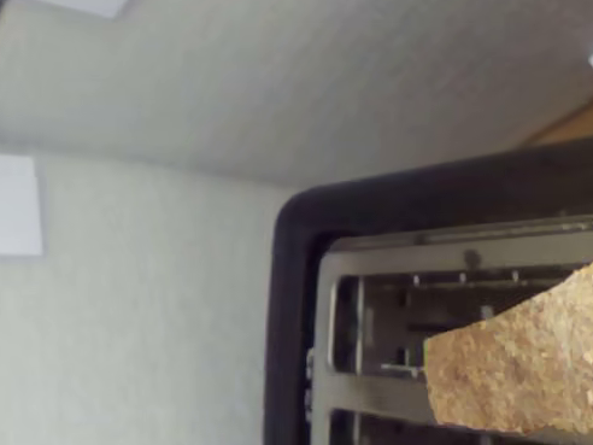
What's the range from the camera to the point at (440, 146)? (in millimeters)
760
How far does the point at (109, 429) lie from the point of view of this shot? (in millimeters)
579
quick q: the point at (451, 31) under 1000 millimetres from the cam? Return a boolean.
true
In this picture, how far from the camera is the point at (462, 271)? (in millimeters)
454
